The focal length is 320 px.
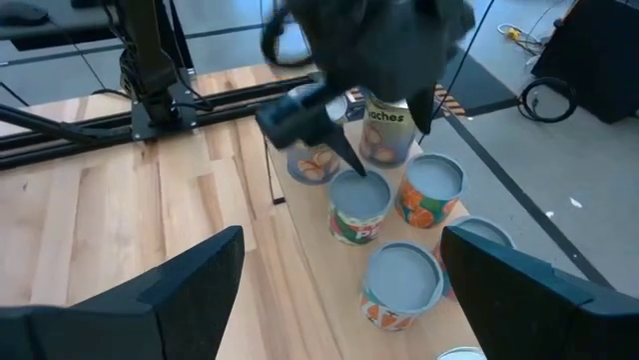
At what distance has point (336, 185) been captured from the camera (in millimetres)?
329

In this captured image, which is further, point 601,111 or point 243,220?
point 601,111

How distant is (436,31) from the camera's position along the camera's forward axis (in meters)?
0.180

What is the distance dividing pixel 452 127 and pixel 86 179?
73.73 inches

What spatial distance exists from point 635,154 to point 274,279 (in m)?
2.366

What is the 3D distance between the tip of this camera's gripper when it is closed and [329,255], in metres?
0.239

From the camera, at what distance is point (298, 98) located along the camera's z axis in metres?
0.244

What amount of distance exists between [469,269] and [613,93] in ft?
8.482

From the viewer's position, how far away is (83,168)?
60.1 cm

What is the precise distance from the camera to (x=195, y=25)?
2.426 metres

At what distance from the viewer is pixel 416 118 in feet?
0.967

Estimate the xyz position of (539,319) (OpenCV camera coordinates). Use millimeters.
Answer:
(46, 28, 67)

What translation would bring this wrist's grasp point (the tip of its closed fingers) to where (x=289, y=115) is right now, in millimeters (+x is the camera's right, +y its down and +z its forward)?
(-30, -66, 123)

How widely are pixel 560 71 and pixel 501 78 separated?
0.336 m

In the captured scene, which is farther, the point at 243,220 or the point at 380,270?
the point at 243,220

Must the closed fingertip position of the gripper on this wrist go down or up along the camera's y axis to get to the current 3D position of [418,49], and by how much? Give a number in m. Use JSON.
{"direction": "up", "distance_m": 0.091}

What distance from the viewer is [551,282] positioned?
67 mm

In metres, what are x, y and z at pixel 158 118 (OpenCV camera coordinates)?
(-0.310, -0.124, 0.631)

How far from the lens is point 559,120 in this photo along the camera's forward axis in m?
1.908

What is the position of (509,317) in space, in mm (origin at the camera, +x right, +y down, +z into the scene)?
(45, 32, 75)

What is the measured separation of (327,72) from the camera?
9.01 inches

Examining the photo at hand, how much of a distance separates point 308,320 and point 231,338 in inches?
4.09

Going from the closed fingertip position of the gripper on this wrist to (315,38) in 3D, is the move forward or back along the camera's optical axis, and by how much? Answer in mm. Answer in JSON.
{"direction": "forward", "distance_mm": 100}

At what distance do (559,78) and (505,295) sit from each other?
2655mm

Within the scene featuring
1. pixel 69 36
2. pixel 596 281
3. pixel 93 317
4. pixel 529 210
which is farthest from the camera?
pixel 529 210

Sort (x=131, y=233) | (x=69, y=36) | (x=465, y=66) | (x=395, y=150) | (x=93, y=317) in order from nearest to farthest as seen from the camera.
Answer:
(x=93, y=317)
(x=395, y=150)
(x=131, y=233)
(x=69, y=36)
(x=465, y=66)

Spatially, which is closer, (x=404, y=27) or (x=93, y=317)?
(x=93, y=317)
